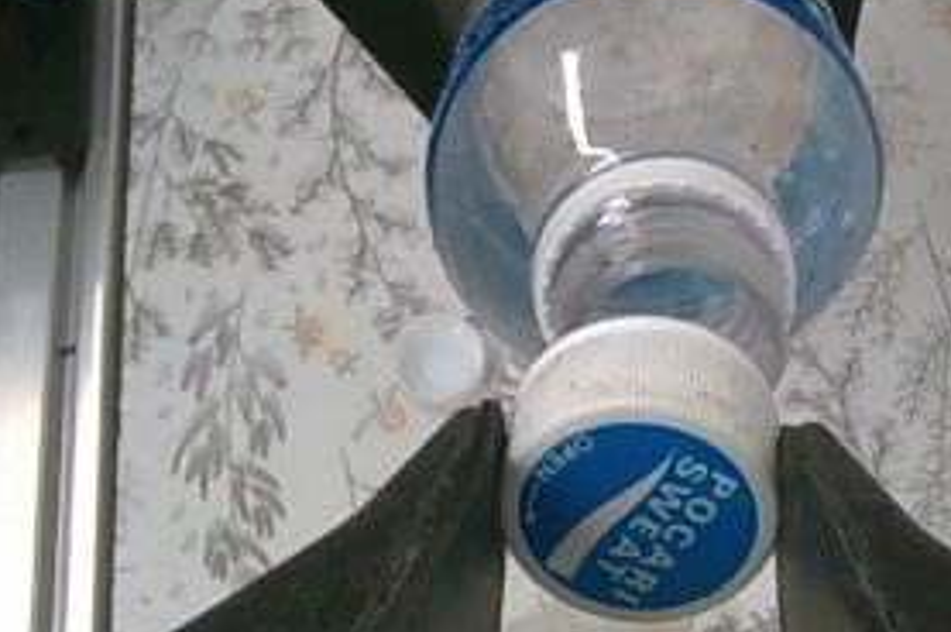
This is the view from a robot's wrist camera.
1. Is the white cap at <640, 444> too wide relative to a 1 centimeter gripper opening? Return a boolean.
true
2. To reach the bottle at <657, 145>, which vertical direction in the picture must the white cap at <640, 444> travel?
up
3. To be centred horizontally in the shot, must the bottle move to the right or to the left?
left
4. camera fixed. does the white cap at <640, 444> move left or right to get centred horizontally?
left
